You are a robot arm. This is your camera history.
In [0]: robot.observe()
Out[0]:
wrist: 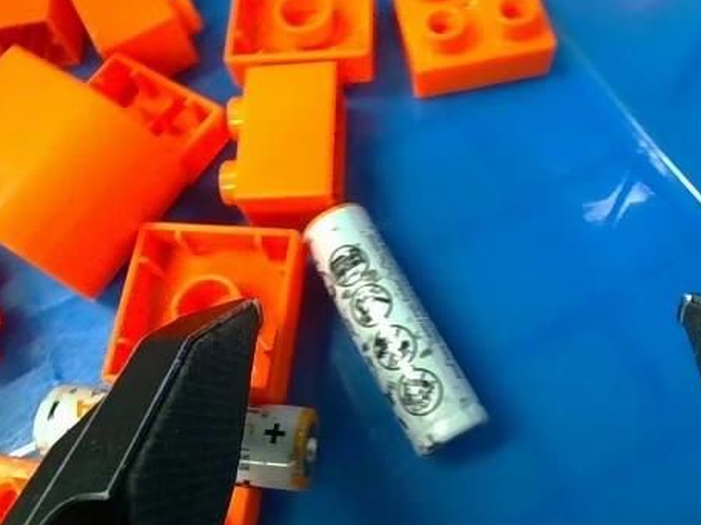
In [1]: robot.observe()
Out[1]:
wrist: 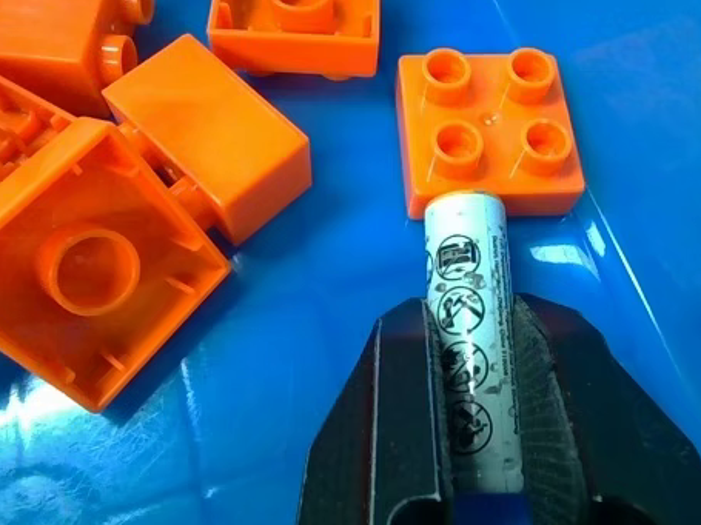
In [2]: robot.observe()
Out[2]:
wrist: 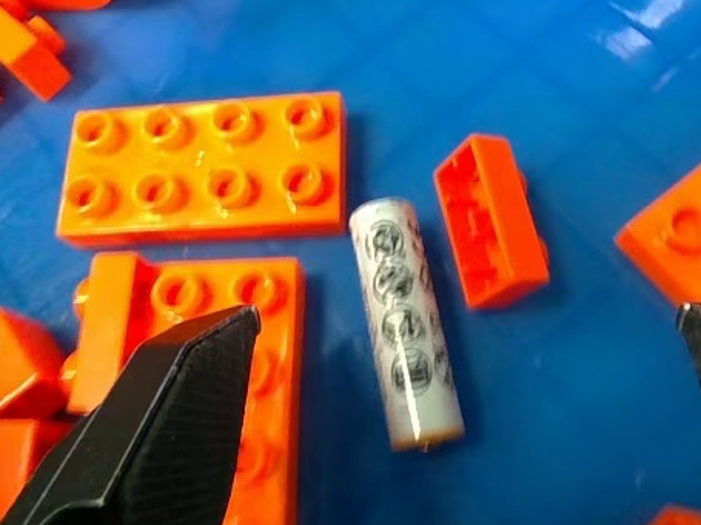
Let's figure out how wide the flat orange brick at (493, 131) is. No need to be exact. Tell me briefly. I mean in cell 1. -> The flat orange brick at (493, 131): about 33 millimeters.
